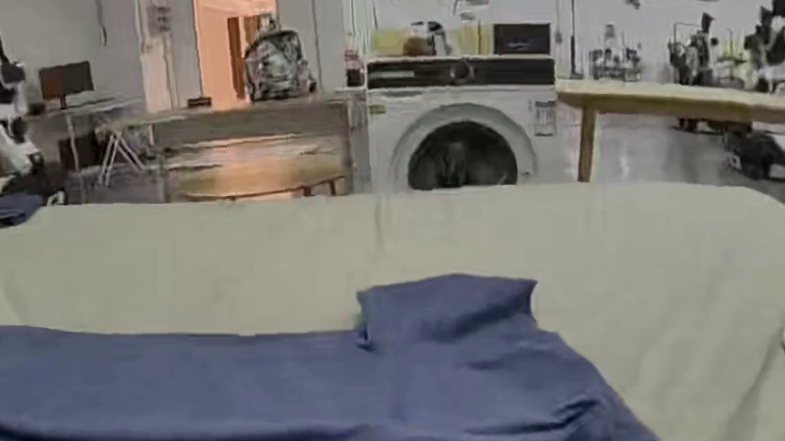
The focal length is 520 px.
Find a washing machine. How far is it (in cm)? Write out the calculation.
Location: (452, 120)
Edge pixels: (367, 126), (556, 114)
Span in pixels = sqrt((556 - 367)^2 + (126 - 114)^2) = 189 px
True span: about 58.2 cm
Distance = focal length * true span / span in pixels = 520 * 58.2 / 189 = 160.1 cm
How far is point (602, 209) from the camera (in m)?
0.849
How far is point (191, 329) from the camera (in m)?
0.559
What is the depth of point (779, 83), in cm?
296.1
